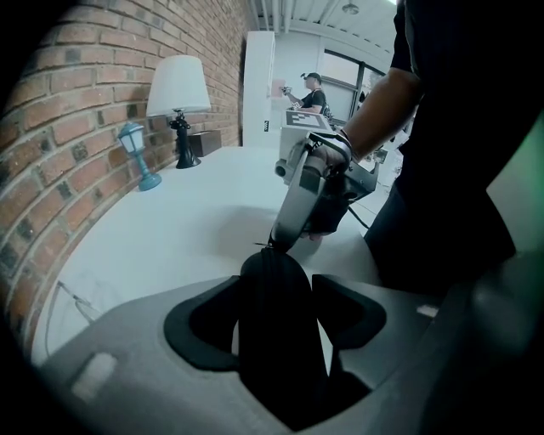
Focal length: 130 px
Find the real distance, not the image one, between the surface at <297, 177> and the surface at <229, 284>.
11.8 centimeters
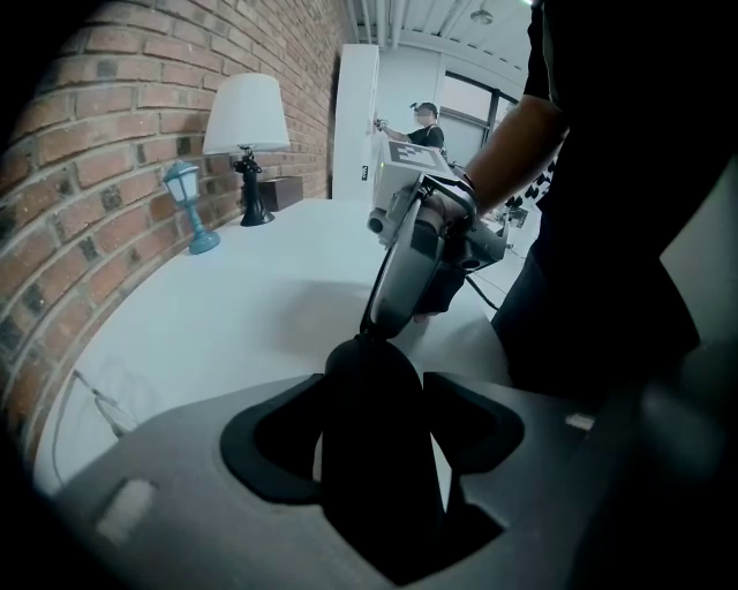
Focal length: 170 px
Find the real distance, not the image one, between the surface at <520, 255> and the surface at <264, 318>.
356.5 centimeters
